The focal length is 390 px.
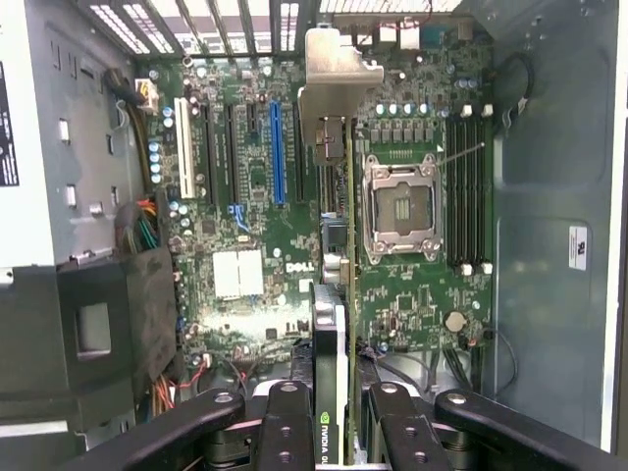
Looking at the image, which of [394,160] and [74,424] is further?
[394,160]

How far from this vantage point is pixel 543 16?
27.0 cm

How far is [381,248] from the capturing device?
1.204ft

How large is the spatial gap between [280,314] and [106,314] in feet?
0.557

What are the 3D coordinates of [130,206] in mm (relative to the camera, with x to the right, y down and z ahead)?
(-140, -26, 295)

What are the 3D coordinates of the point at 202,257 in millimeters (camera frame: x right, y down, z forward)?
(-103, 16, 359)

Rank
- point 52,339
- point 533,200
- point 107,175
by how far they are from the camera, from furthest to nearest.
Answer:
point 533,200
point 107,175
point 52,339

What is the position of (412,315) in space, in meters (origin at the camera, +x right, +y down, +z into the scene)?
(0.098, 0.075, 0.383)

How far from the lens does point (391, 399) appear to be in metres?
0.100

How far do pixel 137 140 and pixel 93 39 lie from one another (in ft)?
0.285

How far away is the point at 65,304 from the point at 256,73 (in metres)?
0.246

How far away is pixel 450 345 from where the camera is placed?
390 mm

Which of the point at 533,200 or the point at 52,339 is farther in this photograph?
the point at 533,200

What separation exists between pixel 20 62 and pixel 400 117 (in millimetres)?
285

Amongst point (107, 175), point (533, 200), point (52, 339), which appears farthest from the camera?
point (533, 200)

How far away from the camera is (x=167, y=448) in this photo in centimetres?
8.0

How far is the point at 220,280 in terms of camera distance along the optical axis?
0.358m

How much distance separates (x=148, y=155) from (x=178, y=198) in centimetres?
4.5

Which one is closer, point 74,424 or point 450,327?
point 74,424

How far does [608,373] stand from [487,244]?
0.158m

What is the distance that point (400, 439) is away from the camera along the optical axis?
0.080 m

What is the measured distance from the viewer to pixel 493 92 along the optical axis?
36.1 centimetres

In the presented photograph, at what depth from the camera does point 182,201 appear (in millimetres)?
351
